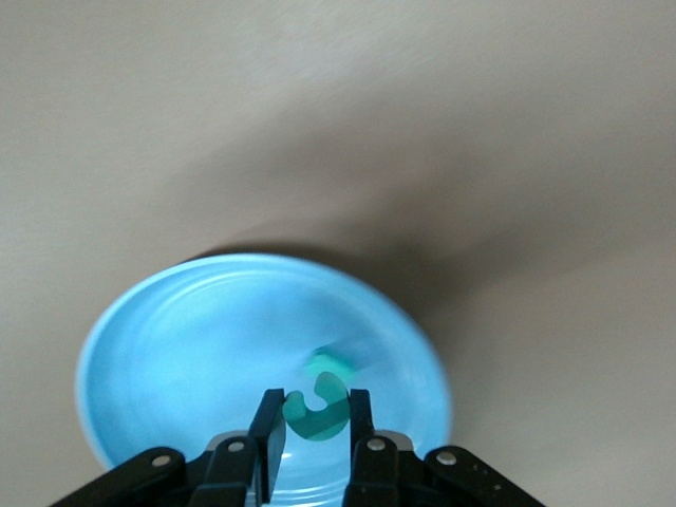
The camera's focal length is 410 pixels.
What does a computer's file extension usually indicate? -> It usually indicates the type or format of the file.
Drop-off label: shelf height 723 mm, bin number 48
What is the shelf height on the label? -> The shelf height is 723 mm.
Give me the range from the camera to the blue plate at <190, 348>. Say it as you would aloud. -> Twenty-three centimetres.
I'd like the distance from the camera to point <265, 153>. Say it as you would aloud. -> Nineteen centimetres.
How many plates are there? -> One
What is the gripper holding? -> A green curved, C-shaped piece
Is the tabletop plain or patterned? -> Plain
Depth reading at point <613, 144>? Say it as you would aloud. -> Nineteen centimetres.
